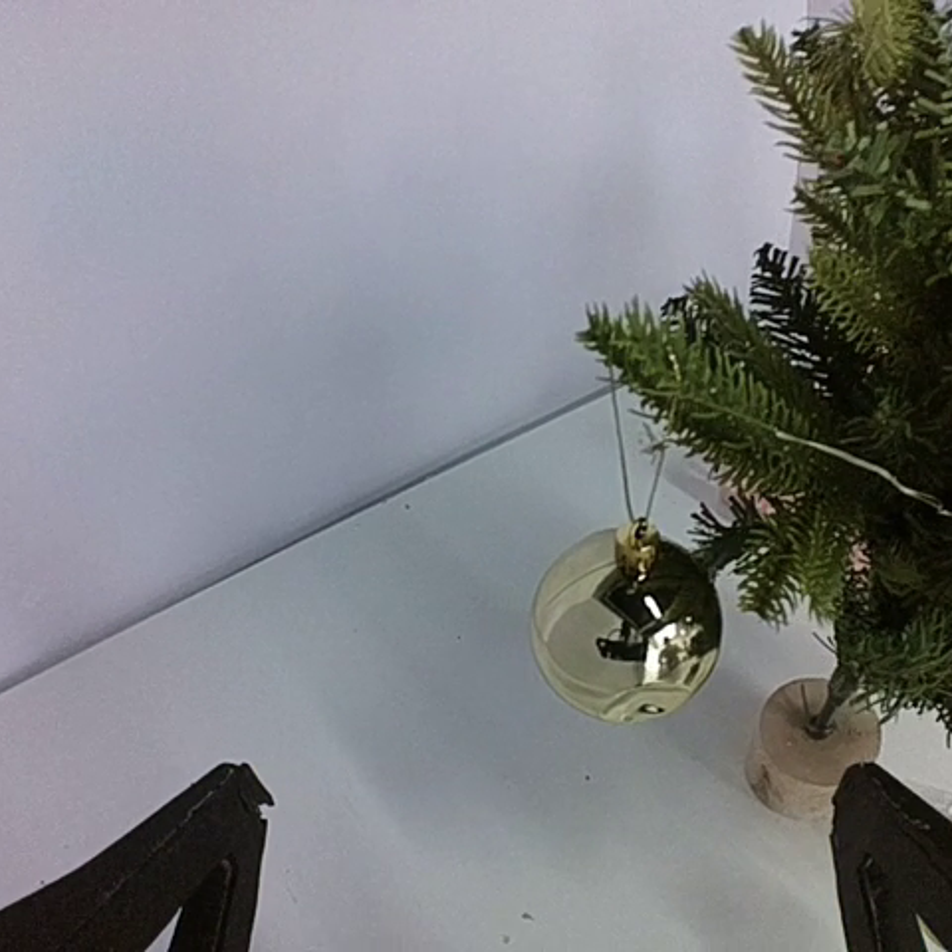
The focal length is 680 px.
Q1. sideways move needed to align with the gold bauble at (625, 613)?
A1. 0.8 in right

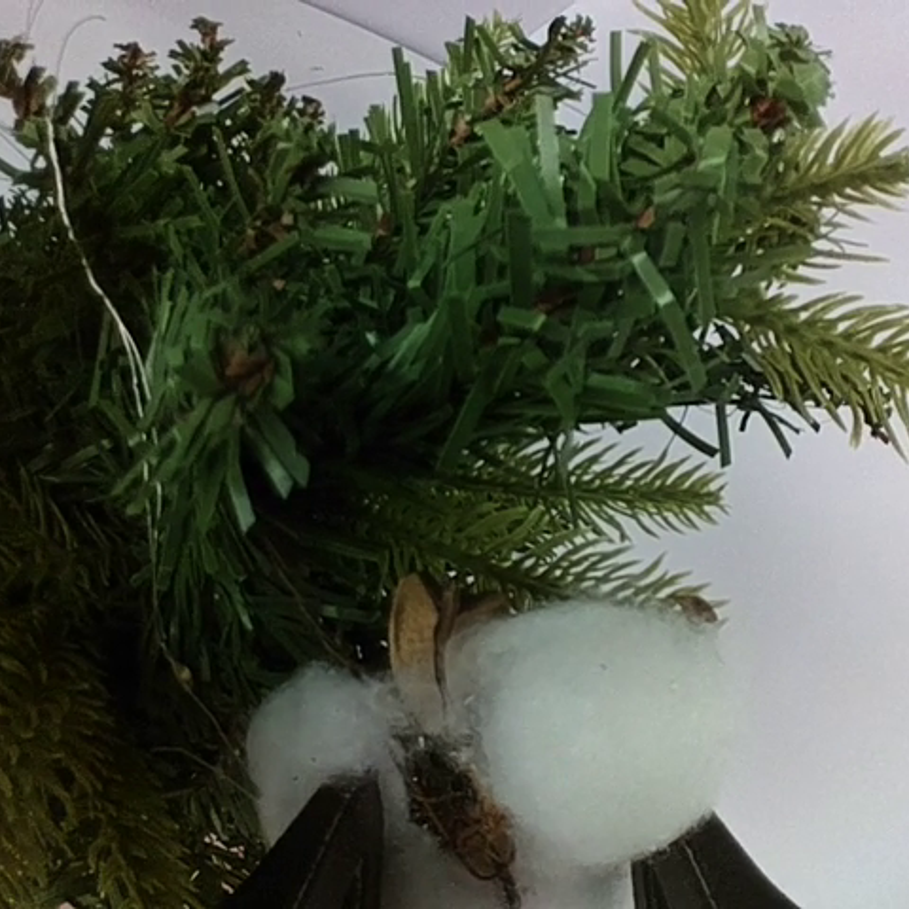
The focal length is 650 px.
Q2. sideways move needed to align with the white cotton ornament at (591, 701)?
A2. 0.4 in right

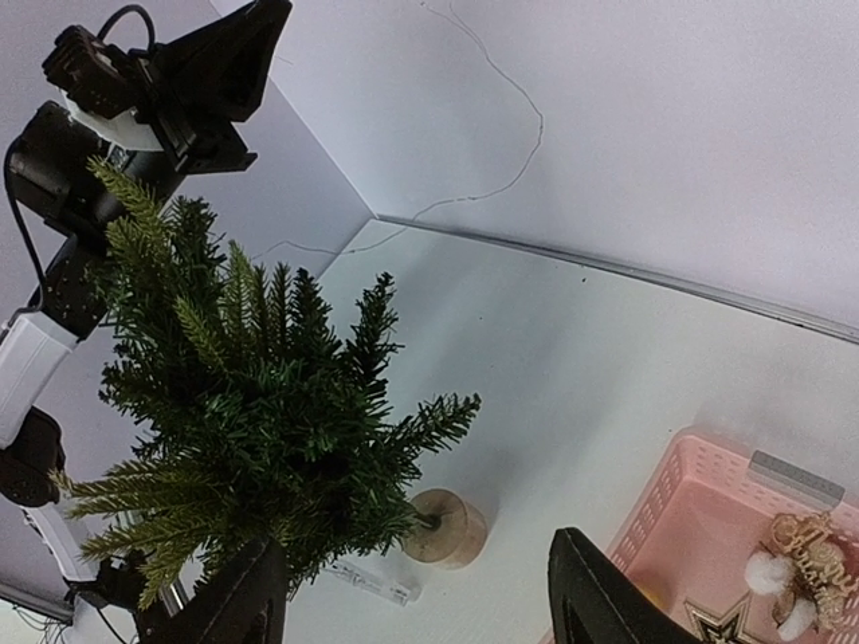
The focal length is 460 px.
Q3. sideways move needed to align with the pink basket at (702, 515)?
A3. 9.8 in right

